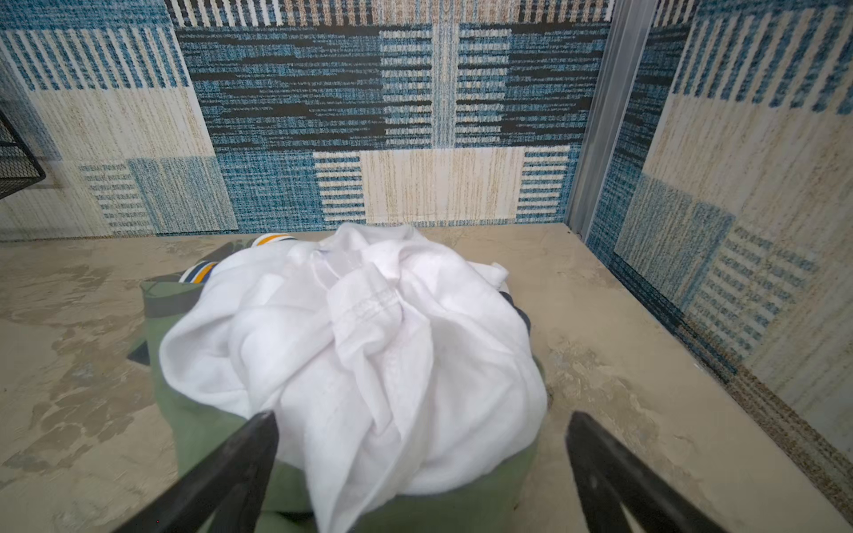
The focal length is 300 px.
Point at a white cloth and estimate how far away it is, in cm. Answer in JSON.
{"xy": [356, 332], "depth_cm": 11.1}
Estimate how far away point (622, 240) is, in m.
0.427
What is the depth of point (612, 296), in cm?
33.7
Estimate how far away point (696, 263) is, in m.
0.319
